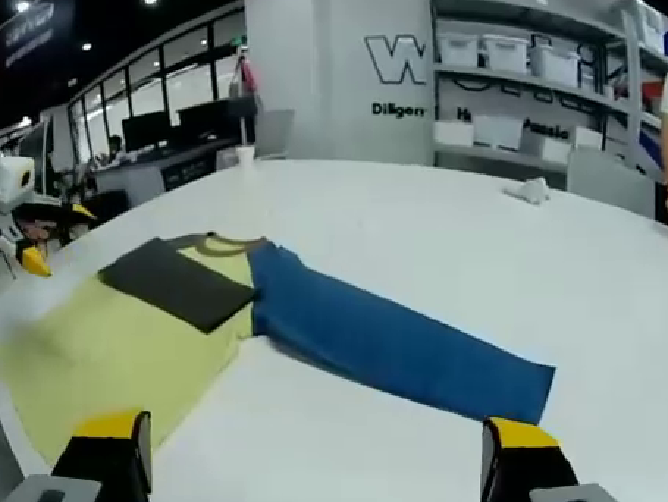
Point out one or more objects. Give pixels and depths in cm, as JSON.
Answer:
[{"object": "white tabletop", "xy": [411, 219], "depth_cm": 58.2}]

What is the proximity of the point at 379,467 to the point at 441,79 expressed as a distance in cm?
271.3

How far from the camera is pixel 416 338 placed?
294 mm

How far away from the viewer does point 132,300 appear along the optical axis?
367 mm

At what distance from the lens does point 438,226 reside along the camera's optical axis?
54.9 centimetres

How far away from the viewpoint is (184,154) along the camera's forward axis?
7.218ft

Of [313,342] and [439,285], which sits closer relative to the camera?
[313,342]

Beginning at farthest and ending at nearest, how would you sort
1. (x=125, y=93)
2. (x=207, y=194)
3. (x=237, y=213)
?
(x=125, y=93) → (x=207, y=194) → (x=237, y=213)

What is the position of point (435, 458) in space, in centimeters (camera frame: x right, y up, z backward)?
(7.6, -14.7, -17.9)

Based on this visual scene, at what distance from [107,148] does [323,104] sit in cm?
454.6

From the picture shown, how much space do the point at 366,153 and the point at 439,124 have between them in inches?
36.98

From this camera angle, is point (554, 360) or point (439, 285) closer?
point (554, 360)

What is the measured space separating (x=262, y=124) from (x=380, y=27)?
4.553 ft

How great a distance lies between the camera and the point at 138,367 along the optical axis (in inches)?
10.18

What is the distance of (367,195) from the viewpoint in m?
0.72

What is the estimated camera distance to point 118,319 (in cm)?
32.9

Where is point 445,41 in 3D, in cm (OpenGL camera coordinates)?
(75.8, 139.9, -162.8)

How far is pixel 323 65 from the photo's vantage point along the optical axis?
7.860ft
